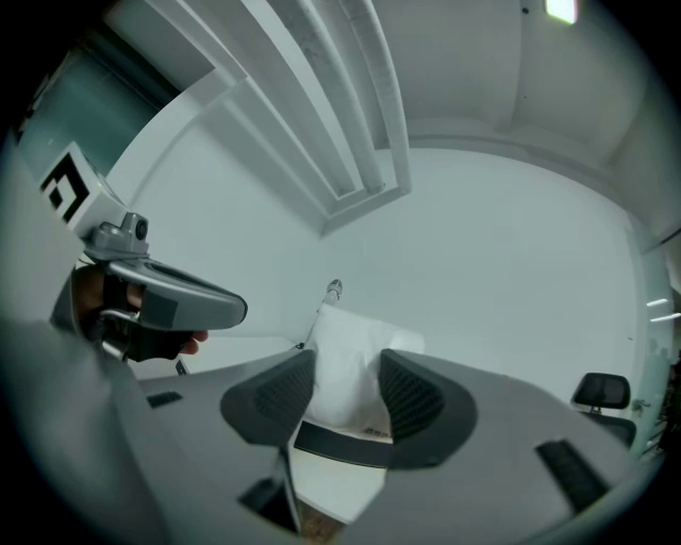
**Question:** how much further is pixel (413, 275) than pixel (343, 328) from the cam
Report lengths in mm.
**Answer:** 643 millimetres farther.

**Question:** What's the spatial distance between pixel (237, 193) and pixel (413, 275) (mm)?
**Answer:** Close to 889 millimetres.

**Question:** distance from camera to pixel (237, 261) (mm)?
**Answer:** 636 millimetres.

**Question:** What distance separates pixel (216, 245) from the camera (mm)?
**Answer:** Approximately 543 millimetres.

**Question:** Depth to pixel (315, 268), please. Report lengths in mm.
**Answer:** Roughly 1019 millimetres from the viewpoint.

**Question:** Any idea how far pixel (343, 328) is from pixel (237, 261) (mm)?
**Answer:** Straight line: 702 millimetres.

**Question:** Estimate the true distance between pixel (216, 245) and pixel (463, 347). Report lengths in mm.
**Answer:** roughly 1119 millimetres

